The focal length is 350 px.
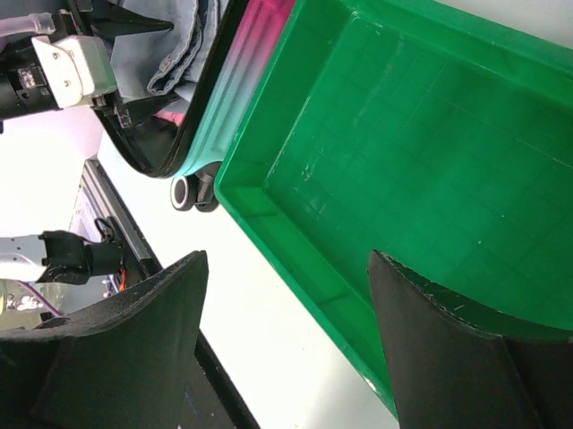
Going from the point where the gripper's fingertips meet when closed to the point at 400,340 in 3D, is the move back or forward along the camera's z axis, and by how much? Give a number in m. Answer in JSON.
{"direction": "back", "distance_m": 0.042}

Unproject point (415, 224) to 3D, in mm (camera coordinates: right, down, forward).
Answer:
(110, 12, 302)

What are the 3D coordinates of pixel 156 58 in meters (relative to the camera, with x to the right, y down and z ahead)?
(-0.157, -0.180, 0.411)

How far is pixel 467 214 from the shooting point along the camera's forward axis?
0.273 metres

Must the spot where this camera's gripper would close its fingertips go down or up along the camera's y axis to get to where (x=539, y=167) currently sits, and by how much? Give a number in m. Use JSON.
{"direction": "up", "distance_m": 0.047}

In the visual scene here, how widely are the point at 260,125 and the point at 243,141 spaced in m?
0.024

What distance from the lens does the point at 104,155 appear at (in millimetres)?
791

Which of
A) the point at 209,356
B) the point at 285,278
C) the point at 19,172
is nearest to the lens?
the point at 285,278

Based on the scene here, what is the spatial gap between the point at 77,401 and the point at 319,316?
245 millimetres

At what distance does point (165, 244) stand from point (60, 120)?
427 mm

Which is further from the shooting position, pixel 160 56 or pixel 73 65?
pixel 160 56

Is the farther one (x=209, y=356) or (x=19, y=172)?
(x=19, y=172)

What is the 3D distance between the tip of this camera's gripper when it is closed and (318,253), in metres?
0.219

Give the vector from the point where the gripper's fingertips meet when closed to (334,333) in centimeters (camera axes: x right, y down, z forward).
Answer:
(3.8, 8.3, 13.2)

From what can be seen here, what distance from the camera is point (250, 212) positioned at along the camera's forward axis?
37.7 cm

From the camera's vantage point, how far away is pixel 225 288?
48.2 cm

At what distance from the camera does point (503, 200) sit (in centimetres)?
25.7

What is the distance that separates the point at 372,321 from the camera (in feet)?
1.012

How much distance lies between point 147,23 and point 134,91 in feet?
0.301

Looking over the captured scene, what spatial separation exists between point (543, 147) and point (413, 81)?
11.8cm

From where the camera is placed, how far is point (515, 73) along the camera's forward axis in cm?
24.1

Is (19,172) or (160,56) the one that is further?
(19,172)

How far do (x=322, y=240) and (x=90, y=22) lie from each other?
0.302 m

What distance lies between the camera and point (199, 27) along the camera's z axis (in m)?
0.375

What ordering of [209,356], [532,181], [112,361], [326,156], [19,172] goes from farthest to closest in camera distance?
[19,172]
[209,356]
[326,156]
[532,181]
[112,361]

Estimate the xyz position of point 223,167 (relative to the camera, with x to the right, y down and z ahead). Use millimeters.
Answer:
(-72, -48, 385)

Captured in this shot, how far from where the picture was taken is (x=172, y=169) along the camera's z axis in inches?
14.53
